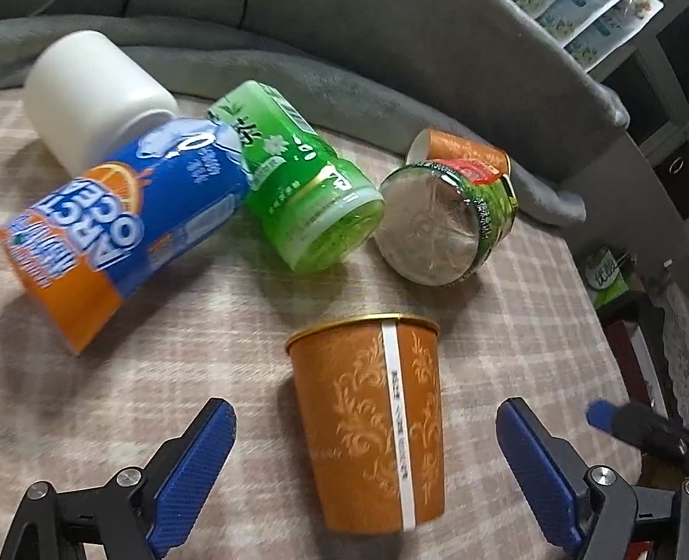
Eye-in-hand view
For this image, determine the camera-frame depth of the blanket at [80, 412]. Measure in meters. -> 0.119
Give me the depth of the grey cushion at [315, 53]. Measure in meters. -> 0.283
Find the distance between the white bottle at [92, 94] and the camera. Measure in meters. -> 0.129
